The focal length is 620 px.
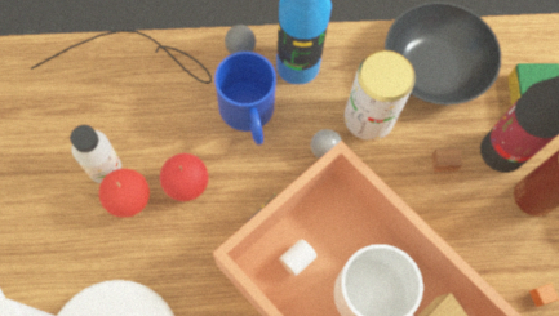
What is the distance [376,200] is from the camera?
2.426 ft

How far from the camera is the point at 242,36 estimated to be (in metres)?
0.815

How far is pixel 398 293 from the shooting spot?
736mm

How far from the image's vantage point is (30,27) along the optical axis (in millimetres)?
1576

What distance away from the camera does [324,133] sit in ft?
2.539

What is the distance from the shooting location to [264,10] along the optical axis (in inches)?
63.58

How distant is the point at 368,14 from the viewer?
1.620m

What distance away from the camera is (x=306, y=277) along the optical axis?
2.438 feet
